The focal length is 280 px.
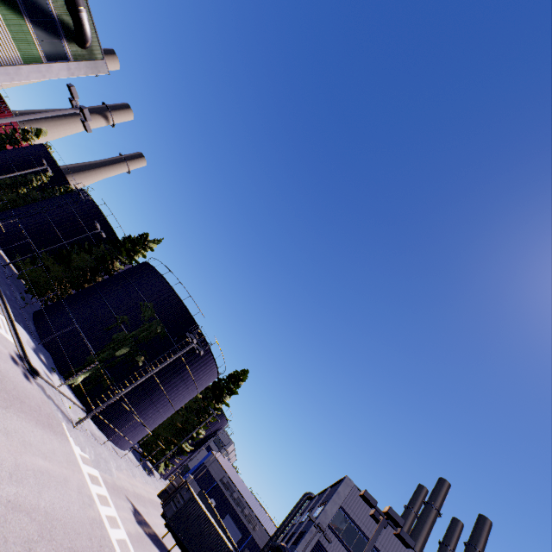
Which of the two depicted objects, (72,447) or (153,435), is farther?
(153,435)

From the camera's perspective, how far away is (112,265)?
3697cm

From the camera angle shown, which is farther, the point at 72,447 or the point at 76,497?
the point at 72,447

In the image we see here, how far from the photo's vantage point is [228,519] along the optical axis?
201ft

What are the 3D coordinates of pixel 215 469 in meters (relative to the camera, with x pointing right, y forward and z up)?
(-14.46, 65.62, -46.04)

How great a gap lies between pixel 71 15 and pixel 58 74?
13.6 ft

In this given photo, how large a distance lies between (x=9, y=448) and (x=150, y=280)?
21.1 meters

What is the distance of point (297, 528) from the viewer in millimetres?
34344

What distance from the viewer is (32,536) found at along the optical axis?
9.55m

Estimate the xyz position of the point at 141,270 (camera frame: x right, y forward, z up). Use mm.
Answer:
(-15971, 32656, 663)

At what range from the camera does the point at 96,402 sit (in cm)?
2506

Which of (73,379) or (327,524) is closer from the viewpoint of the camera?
(73,379)

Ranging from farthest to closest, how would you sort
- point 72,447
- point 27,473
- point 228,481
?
1. point 228,481
2. point 72,447
3. point 27,473

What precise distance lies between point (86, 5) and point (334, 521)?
46673mm

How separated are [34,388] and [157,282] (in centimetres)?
1496

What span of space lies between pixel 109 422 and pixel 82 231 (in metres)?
26.5

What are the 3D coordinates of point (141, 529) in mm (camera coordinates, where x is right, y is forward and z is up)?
(-9858, 20156, -18487)

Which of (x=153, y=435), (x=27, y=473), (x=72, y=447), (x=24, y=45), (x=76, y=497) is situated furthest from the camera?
(x=153, y=435)

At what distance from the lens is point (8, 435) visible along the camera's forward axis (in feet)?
38.8

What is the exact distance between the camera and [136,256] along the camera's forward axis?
38.9 meters

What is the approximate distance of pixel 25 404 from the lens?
49.5ft

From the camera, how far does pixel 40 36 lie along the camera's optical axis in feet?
64.4

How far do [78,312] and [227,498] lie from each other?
6040 centimetres
